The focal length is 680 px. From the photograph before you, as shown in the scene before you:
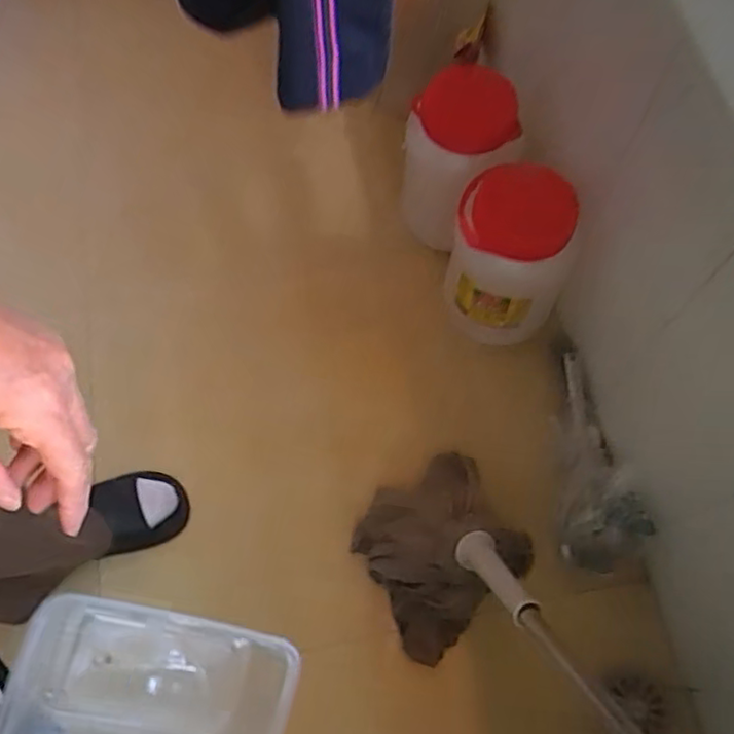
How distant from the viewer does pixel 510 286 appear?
37.50 inches

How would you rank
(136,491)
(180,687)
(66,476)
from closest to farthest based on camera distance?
(66,476), (180,687), (136,491)

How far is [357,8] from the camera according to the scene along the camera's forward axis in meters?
0.286

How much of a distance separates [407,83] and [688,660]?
117.4 cm

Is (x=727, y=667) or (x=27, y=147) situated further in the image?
(x=27, y=147)

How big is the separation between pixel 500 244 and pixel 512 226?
30mm

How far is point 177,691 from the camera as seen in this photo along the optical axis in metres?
0.491

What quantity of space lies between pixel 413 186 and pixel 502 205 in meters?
0.204

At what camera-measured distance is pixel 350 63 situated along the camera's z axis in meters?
0.310

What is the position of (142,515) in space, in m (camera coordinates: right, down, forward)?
(-0.329, 0.218, 0.998)

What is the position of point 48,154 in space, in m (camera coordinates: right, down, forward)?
(-0.948, -0.632, 2.030)

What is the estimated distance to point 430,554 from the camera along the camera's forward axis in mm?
888

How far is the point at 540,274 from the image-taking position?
94.5 cm

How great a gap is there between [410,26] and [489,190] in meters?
0.519

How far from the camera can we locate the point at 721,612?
92.4 cm

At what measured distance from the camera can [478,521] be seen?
88.0 centimetres

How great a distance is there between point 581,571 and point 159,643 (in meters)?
0.689

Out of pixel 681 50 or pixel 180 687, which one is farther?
pixel 681 50

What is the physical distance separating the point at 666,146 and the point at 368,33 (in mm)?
713

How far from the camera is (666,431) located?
3.432 ft

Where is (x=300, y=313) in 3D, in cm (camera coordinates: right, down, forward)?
(-21.4, -17.4, 220.3)

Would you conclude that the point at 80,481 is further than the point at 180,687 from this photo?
No

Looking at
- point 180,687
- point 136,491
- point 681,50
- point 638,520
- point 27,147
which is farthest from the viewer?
point 27,147
